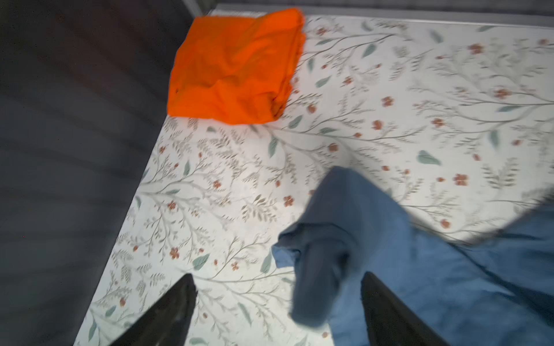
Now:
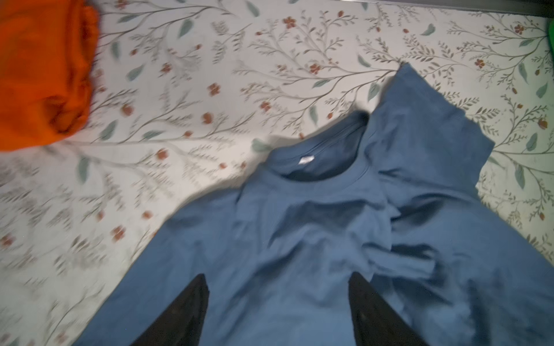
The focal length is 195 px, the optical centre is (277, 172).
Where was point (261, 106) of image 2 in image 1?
[433, 122]
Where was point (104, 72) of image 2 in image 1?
[300, 79]
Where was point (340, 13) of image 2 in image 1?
[543, 41]
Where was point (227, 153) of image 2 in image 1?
[392, 158]
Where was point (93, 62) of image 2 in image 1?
[294, 72]
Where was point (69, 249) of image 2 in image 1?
[253, 202]
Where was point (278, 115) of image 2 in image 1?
[451, 133]
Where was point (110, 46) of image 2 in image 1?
[307, 61]
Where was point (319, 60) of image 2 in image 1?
[508, 86]
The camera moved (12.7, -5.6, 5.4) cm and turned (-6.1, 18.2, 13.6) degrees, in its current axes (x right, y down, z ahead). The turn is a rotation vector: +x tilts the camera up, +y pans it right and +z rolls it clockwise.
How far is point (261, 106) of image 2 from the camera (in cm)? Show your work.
Match in image 1: (433, 122)
Lens distortion: small
Corrected for the turn = (433, 122) rotated by (6.1, -18.2, -13.6) degrees = (339, 85)
Shift in x = 339 − 261 = 78 px
Pixels from centre = 339 − 277 = 62 px
Depth = (focal length × move right − pixels from centre × move ahead) / shift = (195 × 12.7 − 62 × 5.4) / 78 = (2476.5 − 334.8) / 78 = 2141.7 / 78 = 27.5 cm
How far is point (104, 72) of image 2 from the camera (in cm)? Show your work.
Match in image 1: (300, 79)
Lens distortion: small, but non-square pixels can throw off triangulation
Depth by eye ≈ 26.2 cm
